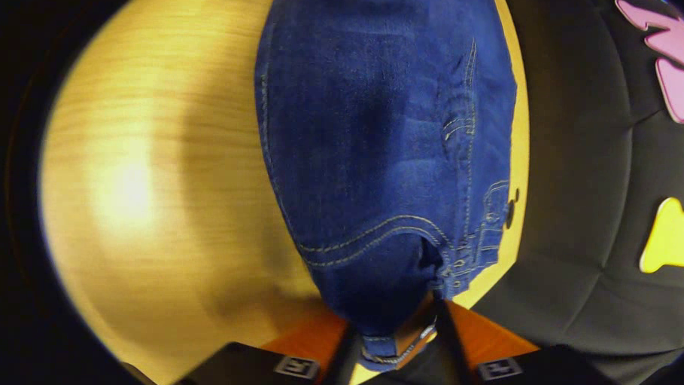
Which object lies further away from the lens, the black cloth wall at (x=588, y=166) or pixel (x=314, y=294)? My answer is the black cloth wall at (x=588, y=166).
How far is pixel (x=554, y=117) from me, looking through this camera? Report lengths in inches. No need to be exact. Looks like 12 inches.
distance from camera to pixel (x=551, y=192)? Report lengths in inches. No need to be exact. Estimated at 14 inches.
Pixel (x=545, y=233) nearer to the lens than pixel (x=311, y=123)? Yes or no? no
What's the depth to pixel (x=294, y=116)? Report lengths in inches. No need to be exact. Close to 3 inches.
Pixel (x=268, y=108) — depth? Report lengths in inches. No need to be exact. It's 3 inches away.
